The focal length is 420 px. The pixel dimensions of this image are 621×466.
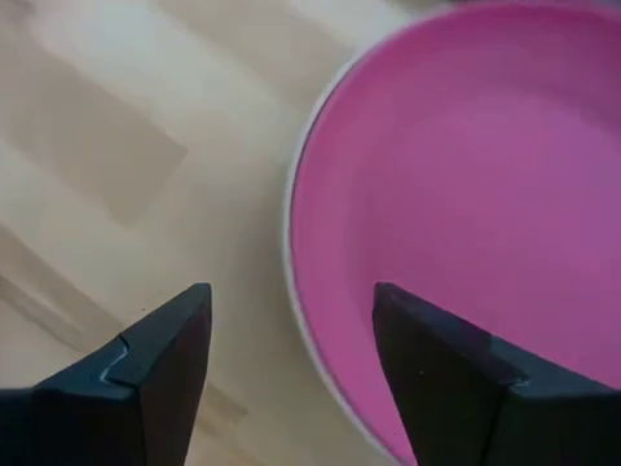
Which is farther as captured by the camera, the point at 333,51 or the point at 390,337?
the point at 333,51

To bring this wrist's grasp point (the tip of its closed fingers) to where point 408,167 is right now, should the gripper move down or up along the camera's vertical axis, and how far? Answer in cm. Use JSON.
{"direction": "up", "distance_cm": 4.5}

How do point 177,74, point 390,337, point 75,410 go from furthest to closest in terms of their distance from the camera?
point 177,74 → point 390,337 → point 75,410

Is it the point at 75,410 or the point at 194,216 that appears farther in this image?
the point at 194,216

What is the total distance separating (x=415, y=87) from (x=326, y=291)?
0.304 ft

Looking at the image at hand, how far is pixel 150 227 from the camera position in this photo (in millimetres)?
168

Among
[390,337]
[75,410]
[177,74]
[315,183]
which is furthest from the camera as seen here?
[177,74]

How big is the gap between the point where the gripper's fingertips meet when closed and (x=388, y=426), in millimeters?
62

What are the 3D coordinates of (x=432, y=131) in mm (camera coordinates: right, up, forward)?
(51, 43, 182)

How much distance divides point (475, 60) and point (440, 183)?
5.3cm

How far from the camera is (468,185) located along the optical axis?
185 millimetres

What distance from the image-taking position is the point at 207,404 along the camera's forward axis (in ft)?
0.525

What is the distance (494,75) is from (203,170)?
13.0 cm

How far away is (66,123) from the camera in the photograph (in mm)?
169

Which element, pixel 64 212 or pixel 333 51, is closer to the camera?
pixel 64 212

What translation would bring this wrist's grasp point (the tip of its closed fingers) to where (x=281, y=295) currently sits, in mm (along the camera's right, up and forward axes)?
(-11, -8, 63)

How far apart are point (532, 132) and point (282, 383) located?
0.151 m

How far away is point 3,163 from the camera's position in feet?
0.529

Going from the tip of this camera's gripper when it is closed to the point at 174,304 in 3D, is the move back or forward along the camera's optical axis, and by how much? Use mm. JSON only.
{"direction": "back", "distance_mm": 22}

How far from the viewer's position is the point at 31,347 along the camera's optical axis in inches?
5.96

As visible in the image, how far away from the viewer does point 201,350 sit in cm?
8.9

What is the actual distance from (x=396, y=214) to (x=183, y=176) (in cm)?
9.1

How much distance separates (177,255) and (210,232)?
0.054 ft

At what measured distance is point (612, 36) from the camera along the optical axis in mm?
182

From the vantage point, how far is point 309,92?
191 millimetres

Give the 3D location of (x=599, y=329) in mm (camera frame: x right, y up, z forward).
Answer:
(120, -40, 187)

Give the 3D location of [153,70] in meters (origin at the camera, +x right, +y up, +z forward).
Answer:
(-0.070, 0.073, 0.180)
